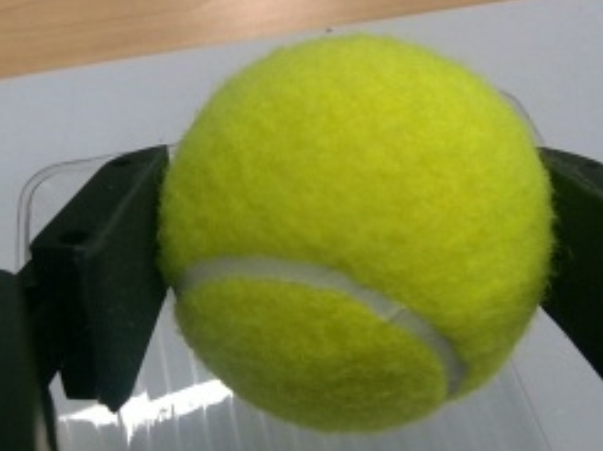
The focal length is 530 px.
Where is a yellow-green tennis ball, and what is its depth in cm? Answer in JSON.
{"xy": [354, 234], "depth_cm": 5.9}
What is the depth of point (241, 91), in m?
0.069
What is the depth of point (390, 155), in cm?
6.1
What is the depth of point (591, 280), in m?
0.087
